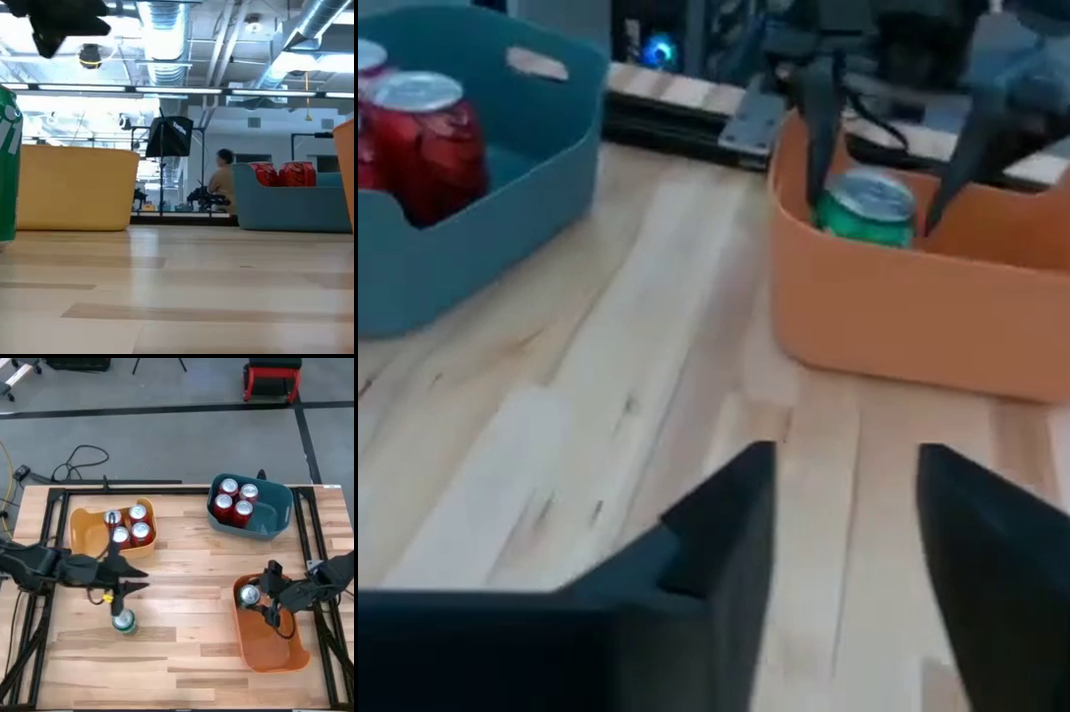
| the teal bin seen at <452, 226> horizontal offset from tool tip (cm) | left 22.2 |
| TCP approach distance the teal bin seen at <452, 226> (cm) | 30.6 |
